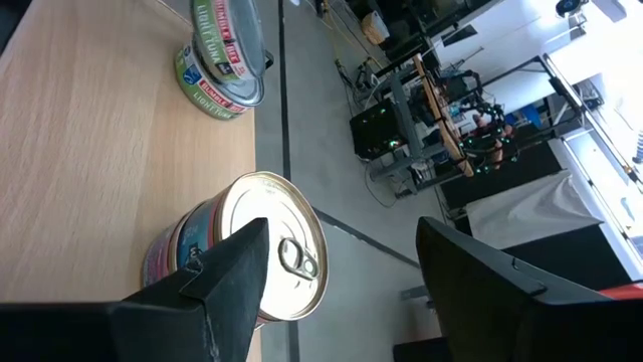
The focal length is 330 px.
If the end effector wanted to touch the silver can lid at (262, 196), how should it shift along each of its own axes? 1.7 in to the left; 0.9 in down; 3.1 in forward.
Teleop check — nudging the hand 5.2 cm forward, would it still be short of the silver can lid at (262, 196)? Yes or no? Yes.
